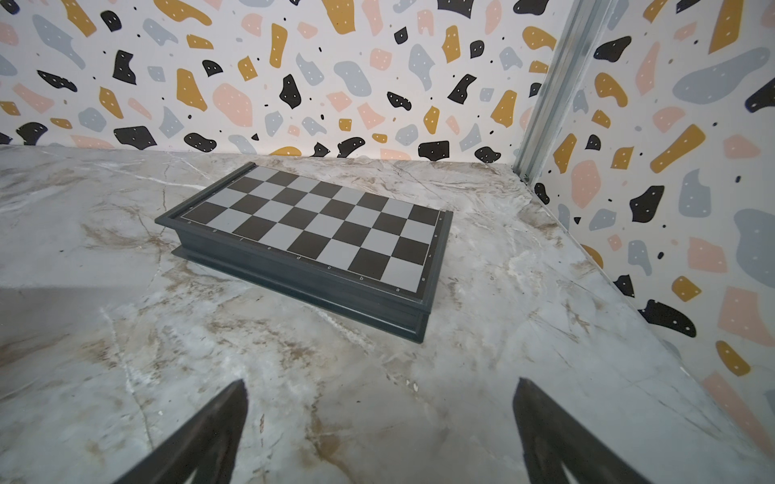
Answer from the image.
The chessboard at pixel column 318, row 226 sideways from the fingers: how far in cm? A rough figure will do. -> left: 5 cm
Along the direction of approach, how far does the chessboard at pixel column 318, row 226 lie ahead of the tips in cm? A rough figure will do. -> 16 cm
